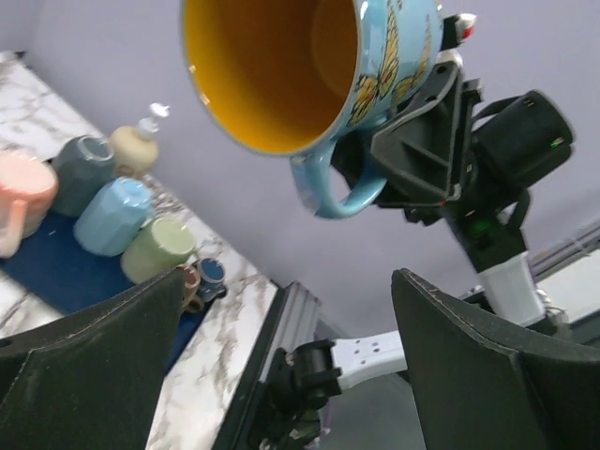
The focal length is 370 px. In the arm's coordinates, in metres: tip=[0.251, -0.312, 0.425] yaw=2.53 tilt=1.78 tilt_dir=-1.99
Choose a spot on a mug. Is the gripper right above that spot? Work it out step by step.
Mug: at (292, 75)
Spot straight below the gripper: below the picture
Error right in the picture ~ -0.037 m
Error up in the picture ~ 0.093 m
Picture right, in the arm's axes = (cos(yaw), sin(yaw)) = (cos(2.53), sin(2.53)) = (-0.819, 0.574)
Picture up, in the arm's axes = (-sin(yaw), cos(yaw)) = (-0.574, -0.819)
Move = error right * picture right + error up * picture up = -0.037 * (-0.819, 0.574) + 0.093 * (-0.574, -0.819) = (-0.023, -0.097) m
Goal = tip + move = (0.251, -0.312) + (-0.023, -0.097) = (0.228, -0.409) m
Distance to move = sqrt((-0.023)**2 + (-0.097)**2) = 0.100 m
Lined up (within 0.02 m)? 0.100 >= 0.02, so no
